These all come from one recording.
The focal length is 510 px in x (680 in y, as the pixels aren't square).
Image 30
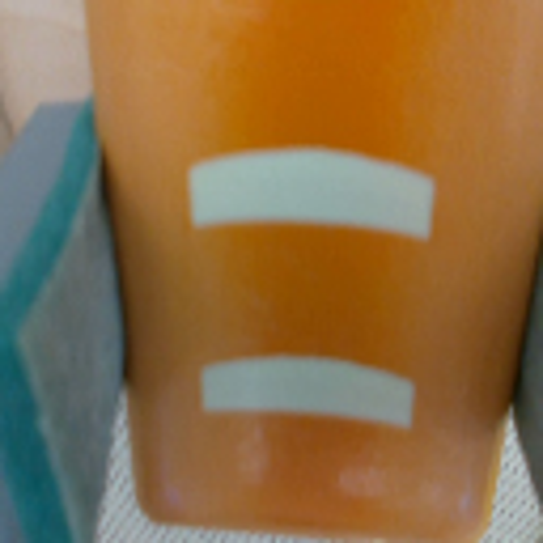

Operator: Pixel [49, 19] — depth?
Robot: 94 millimetres
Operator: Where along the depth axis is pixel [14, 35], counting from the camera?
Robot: 93 millimetres
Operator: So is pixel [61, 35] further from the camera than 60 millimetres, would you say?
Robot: yep
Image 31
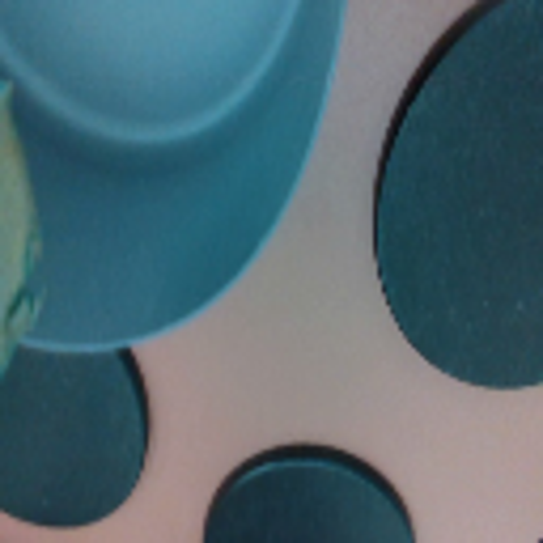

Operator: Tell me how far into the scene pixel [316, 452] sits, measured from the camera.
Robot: 165 millimetres
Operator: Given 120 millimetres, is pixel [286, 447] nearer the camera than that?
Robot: nope
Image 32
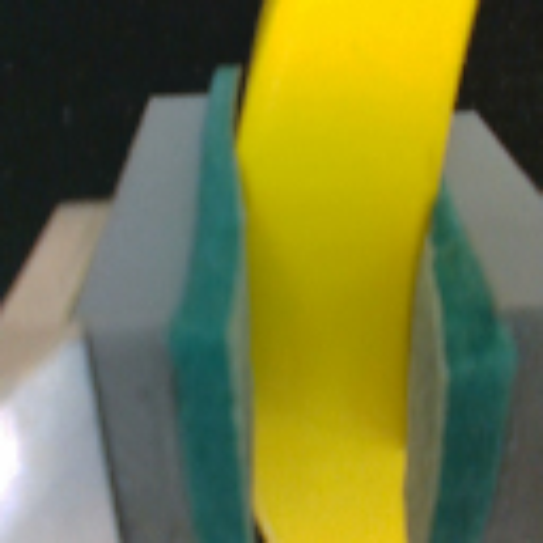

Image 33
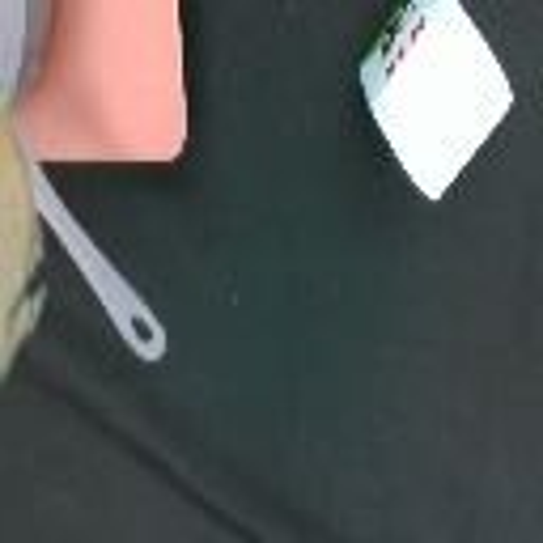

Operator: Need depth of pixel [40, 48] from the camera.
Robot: 244 millimetres
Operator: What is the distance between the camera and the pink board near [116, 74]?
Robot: 258 millimetres
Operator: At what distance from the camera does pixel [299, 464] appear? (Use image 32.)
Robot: 75 millimetres
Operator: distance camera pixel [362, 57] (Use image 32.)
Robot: 62 millimetres
